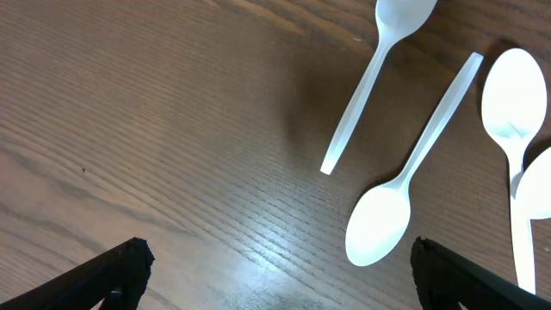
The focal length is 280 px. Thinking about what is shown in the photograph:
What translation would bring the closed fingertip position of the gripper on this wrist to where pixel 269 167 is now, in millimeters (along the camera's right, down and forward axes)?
(-5, -25, 124)

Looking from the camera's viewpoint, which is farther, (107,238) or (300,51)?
(107,238)

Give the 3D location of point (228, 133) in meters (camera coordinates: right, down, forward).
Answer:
(-0.040, -0.018, 0.225)

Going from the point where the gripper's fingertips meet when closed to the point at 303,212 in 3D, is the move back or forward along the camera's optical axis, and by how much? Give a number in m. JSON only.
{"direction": "forward", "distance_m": 0.120}

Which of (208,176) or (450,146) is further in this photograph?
(208,176)

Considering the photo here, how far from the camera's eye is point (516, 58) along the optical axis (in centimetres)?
17.5

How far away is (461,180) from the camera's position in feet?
0.64

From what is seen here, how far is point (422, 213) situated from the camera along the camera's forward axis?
20.0 cm

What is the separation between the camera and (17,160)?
0.26 m

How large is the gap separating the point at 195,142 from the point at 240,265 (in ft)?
0.35

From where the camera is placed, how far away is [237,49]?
0.22 meters

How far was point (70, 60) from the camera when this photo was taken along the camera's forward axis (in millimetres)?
250

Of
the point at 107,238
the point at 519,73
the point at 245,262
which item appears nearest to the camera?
the point at 519,73

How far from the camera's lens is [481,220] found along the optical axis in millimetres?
193

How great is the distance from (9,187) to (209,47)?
23.7 cm

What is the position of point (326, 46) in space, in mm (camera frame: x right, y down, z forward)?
(37, -82, 209)

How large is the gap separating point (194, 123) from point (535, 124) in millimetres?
241

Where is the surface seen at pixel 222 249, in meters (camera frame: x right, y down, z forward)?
(-0.045, 0.076, 0.228)

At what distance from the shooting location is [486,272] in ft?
0.23

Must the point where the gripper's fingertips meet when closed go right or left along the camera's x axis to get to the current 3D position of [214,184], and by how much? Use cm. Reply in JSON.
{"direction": "left", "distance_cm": 5.0}

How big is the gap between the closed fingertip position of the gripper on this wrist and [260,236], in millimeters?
131

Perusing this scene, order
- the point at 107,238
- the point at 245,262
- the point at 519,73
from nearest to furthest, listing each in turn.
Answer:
the point at 519,73 → the point at 245,262 → the point at 107,238

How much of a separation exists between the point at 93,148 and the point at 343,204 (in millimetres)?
221

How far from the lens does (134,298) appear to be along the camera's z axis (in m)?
0.09

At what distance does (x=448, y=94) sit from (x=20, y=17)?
375mm

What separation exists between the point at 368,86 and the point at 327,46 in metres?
0.04

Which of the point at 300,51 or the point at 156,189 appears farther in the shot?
the point at 156,189
